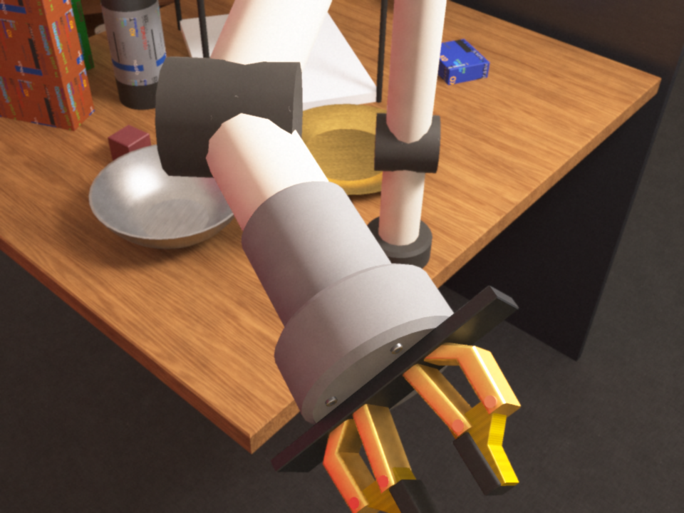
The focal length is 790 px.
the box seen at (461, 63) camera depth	1.209 m
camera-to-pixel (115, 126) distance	1.111 m
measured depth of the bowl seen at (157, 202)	0.980 m
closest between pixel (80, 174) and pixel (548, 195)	pixel (80, 174)
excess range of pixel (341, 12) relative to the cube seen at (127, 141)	0.372 m
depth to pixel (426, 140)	0.788 m
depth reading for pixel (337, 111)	1.125 m
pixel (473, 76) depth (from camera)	1.219 m
